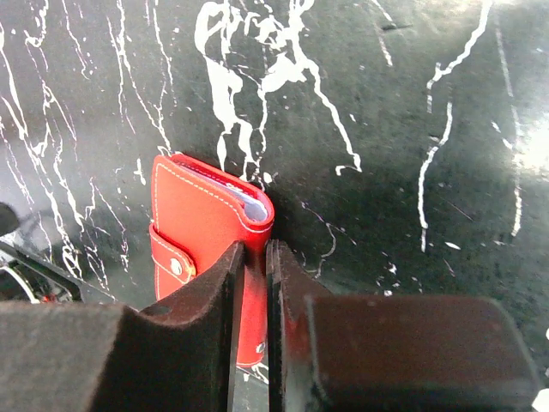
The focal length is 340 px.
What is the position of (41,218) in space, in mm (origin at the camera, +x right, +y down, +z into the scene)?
(-216, 8, 308)

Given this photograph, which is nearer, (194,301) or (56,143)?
(194,301)

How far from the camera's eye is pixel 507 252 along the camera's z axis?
0.112 m

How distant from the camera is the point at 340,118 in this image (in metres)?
0.124

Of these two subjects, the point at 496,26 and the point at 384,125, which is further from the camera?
the point at 384,125

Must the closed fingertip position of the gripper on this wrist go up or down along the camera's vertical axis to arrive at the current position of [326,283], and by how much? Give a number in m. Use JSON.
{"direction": "down", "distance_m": 0.018}

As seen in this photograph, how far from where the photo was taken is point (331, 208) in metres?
0.142

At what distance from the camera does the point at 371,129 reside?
120 millimetres

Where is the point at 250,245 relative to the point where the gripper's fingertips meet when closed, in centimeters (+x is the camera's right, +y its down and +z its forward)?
(-0.2, -0.2, -0.8)

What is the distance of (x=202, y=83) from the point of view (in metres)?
0.151

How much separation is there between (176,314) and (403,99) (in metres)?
0.095

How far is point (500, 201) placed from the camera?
0.107 meters

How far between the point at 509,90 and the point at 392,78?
33 mm

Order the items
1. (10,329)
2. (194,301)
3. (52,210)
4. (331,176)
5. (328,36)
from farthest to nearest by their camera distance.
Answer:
(52,210) > (331,176) > (328,36) > (194,301) > (10,329)

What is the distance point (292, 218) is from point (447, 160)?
0.225 ft

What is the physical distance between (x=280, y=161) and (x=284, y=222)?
0.097 ft

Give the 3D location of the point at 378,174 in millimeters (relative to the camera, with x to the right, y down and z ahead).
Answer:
(38, -13, 125)

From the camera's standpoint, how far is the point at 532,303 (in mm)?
115

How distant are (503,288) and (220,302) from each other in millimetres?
100

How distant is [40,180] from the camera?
277 millimetres

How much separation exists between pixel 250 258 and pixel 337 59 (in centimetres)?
8.5

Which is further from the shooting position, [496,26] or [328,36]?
[328,36]

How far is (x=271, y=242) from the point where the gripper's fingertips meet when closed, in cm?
0.8

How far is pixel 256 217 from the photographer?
0.142 m

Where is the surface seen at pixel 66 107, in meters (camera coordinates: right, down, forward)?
(-0.134, -0.065, 0.215)

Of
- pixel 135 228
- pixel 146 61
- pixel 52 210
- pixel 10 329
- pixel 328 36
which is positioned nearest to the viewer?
pixel 10 329

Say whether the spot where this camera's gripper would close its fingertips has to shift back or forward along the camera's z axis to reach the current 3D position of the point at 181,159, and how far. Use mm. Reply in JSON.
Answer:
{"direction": "forward", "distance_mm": 20}
